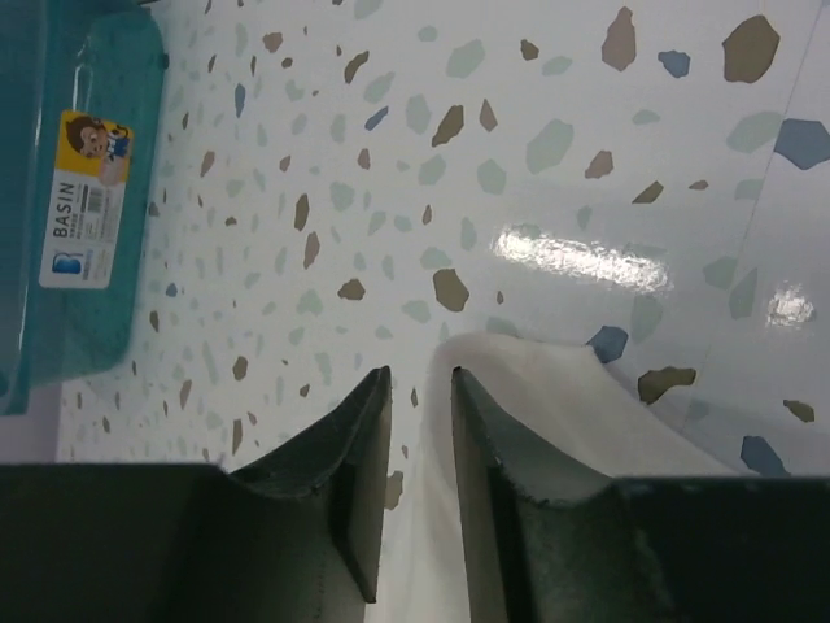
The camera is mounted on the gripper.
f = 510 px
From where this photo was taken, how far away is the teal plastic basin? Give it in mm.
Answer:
355
